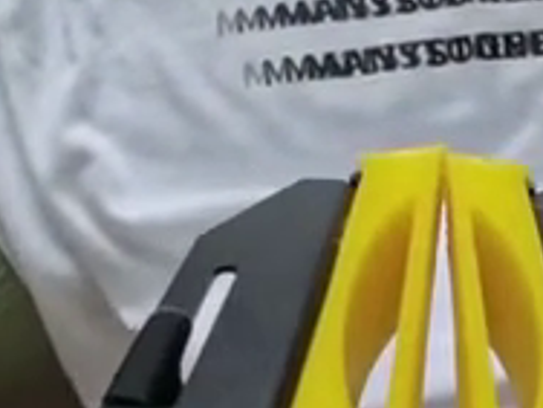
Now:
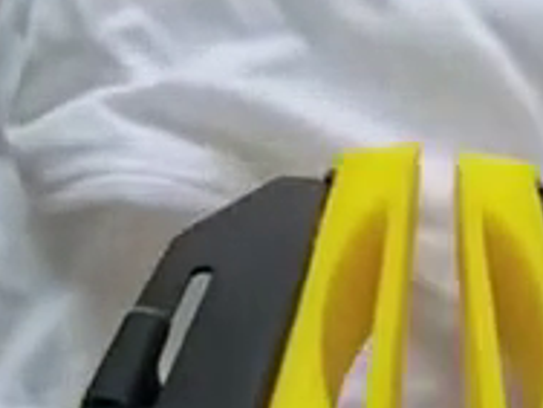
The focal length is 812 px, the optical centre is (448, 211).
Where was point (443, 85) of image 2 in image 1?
out of view
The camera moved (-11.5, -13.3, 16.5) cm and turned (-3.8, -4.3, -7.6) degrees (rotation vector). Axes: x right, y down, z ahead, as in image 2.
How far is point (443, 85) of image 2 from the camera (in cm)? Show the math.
In image 1: out of view, so can't triangulate
Estimated depth ≈ 22.5 cm
